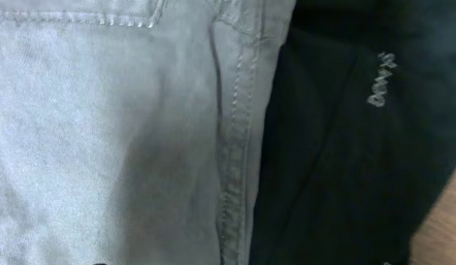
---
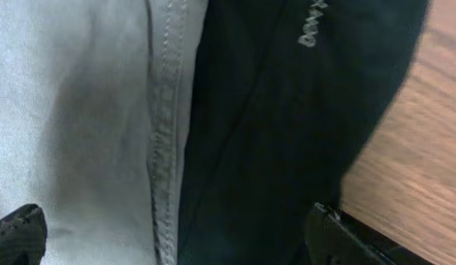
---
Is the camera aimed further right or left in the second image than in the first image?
right
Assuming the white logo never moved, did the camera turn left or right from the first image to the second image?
right
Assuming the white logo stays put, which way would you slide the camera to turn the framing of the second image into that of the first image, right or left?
left
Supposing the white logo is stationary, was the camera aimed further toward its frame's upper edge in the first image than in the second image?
yes
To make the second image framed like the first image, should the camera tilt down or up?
up
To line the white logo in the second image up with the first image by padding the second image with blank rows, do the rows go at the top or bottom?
top
